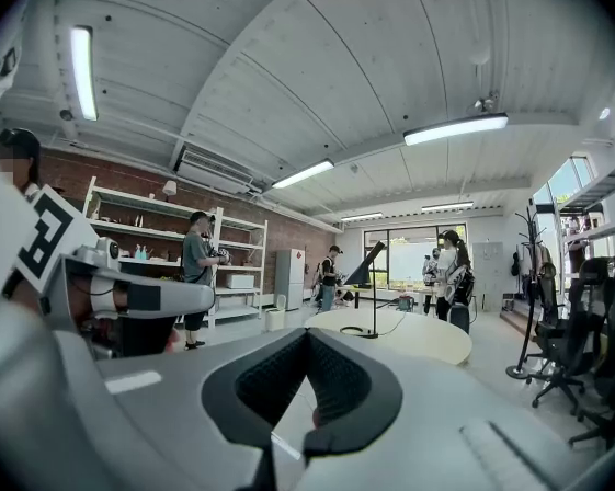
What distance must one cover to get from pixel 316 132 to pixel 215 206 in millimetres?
2280

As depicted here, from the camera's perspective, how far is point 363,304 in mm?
4428

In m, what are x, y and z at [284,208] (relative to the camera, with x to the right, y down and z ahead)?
(-0.538, -0.860, 3.791)

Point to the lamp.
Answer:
(369,264)

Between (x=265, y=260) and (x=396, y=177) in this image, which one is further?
(x=265, y=260)

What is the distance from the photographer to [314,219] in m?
4.67

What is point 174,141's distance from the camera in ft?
5.96

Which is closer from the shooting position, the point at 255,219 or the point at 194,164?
the point at 194,164

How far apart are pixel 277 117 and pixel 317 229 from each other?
3814 millimetres

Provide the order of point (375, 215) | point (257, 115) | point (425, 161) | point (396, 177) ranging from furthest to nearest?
1. point (375, 215)
2. point (396, 177)
3. point (425, 161)
4. point (257, 115)

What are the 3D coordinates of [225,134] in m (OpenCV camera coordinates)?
(-1.114, -1.513, 1.869)

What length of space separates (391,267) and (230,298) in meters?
4.64

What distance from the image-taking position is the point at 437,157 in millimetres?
1917

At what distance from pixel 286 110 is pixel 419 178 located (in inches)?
98.97

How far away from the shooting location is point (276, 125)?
176.8cm

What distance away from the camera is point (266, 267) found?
3727mm

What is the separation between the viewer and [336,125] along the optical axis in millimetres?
1717

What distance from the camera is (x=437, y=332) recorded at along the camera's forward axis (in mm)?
700
